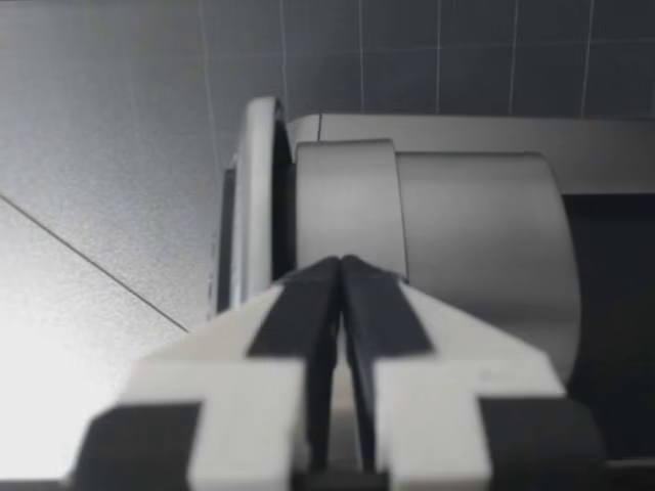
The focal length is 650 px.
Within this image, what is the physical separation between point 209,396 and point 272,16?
0.370 meters

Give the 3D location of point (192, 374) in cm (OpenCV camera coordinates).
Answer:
(-1.6, 1.4, 6.6)

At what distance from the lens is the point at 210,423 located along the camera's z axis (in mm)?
58

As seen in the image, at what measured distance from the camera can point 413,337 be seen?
0.076m

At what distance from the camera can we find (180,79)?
41.9 cm

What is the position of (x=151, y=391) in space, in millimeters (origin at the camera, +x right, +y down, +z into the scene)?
(-19, 15, 63)

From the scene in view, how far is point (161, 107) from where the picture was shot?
0.427 m

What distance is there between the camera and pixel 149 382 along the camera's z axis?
0.065m

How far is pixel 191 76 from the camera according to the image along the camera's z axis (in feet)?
1.368

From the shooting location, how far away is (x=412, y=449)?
0.056 metres

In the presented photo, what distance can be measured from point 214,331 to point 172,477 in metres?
0.027

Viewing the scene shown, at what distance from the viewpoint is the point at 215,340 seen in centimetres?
7.5

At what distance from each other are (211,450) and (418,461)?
17 millimetres

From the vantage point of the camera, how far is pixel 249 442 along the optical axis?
0.056 meters

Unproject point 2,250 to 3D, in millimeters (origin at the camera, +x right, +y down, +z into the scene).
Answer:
(-245, 6, 462)
